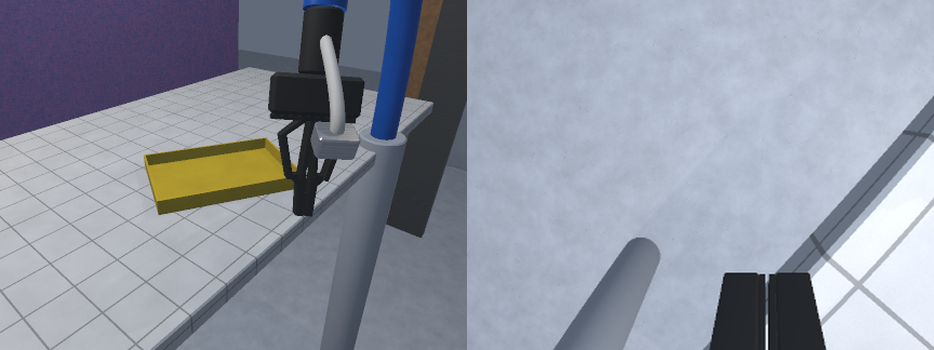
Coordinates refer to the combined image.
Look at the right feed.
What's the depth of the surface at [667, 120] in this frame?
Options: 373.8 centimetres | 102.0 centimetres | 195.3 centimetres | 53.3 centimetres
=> 102.0 centimetres
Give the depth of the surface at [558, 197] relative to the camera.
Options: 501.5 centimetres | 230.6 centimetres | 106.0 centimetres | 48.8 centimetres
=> 106.0 centimetres
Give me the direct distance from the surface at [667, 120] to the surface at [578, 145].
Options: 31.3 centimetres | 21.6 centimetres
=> 21.6 centimetres
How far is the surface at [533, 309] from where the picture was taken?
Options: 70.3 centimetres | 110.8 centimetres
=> 110.8 centimetres
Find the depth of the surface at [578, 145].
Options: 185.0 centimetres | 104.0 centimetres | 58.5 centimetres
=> 104.0 centimetres
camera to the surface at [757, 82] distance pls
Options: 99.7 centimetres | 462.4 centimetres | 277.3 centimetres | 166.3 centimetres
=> 99.7 centimetres
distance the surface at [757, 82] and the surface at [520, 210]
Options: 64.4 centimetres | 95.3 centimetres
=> 64.4 centimetres
